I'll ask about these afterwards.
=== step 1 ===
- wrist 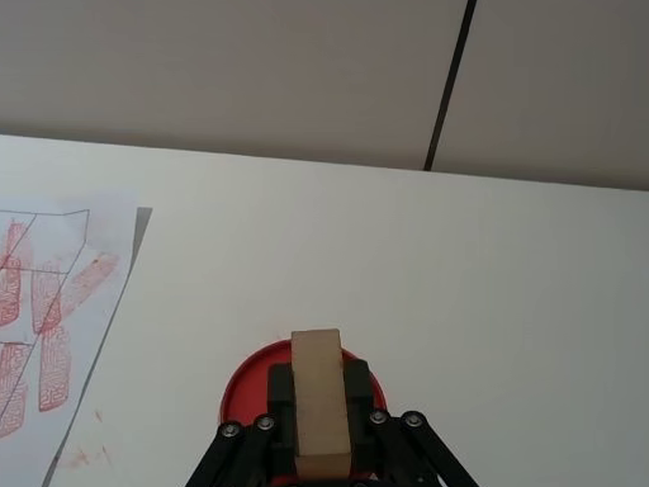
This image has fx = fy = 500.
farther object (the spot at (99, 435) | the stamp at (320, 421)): the spot at (99, 435)
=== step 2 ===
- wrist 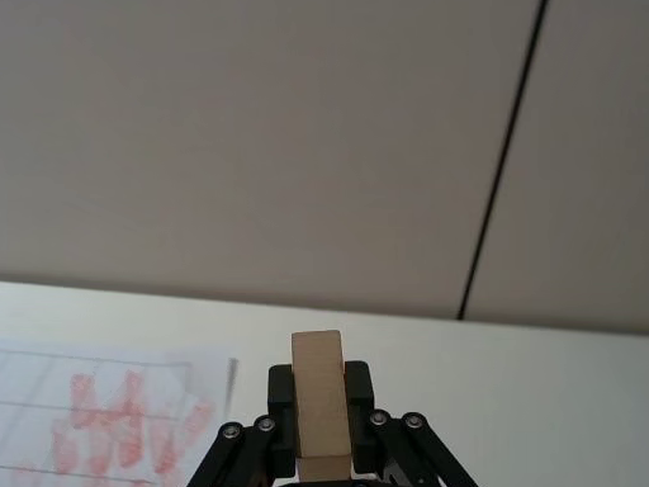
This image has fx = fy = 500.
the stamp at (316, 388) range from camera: 160 mm
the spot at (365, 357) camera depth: 330 mm
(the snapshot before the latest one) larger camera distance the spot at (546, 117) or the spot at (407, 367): the spot at (546, 117)
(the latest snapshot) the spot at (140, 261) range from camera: 358 mm
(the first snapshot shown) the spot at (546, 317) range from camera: 238 mm
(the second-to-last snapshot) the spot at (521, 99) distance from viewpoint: 263 mm
